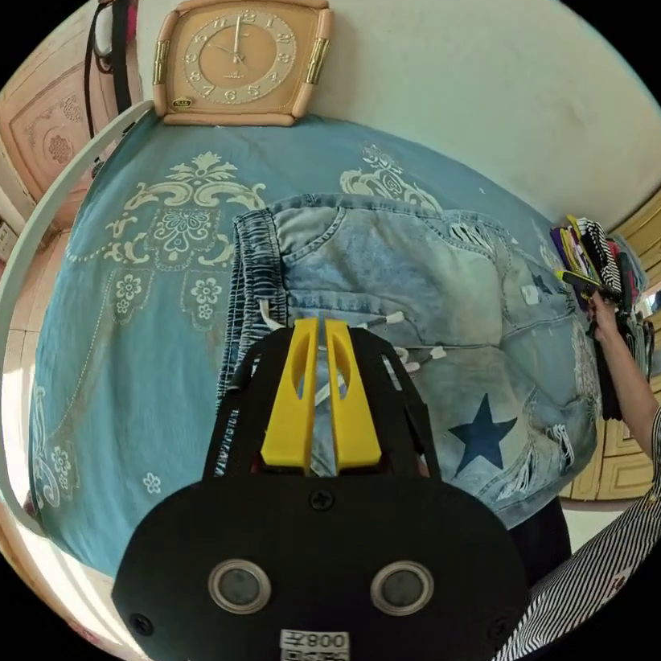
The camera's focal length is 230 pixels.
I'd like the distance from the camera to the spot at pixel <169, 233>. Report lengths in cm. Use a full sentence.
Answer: Measured from the camera, the spot at pixel <169, 233> is 29.2 centimeters away.
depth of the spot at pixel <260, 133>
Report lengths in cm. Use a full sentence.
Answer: The estimated depth of the spot at pixel <260, 133> from the camera is 42.6 centimeters.
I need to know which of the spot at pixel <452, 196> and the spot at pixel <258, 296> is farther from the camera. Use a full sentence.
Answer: Ranking the spot at pixel <452, 196> and the spot at pixel <258, 296> by depth, the farther comes out as the spot at pixel <452, 196>.
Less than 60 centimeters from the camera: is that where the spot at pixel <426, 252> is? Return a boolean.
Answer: true
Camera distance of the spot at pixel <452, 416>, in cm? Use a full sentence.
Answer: From the lens, the spot at pixel <452, 416> is about 28.7 centimeters away.
